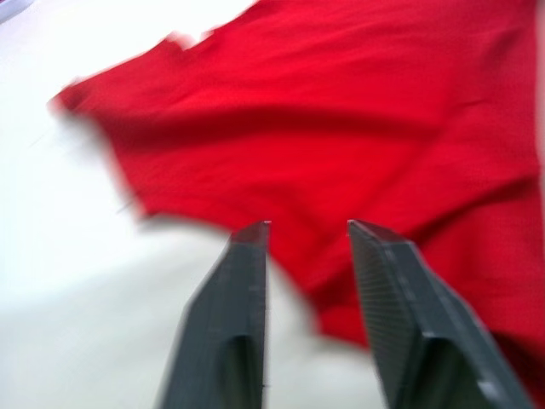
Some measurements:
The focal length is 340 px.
> Work out how far point (122, 68) is from point (186, 55).
1) 5.8 centimeters
2) 11.5 centimeters
1
> How far into the scene is point (464, 112), counting from the camera?
1) 12.3 centimeters
2) 20.5 centimeters
2
> the depth at point (186, 55)?
1) 30.2 centimeters
2) 49.6 centimeters
3) 81.3 centimeters
1
